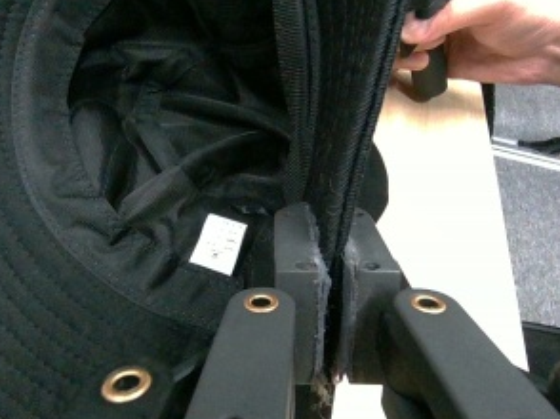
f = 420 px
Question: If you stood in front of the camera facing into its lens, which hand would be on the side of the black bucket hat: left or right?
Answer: right

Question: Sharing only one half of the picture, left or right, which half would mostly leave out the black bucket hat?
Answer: right

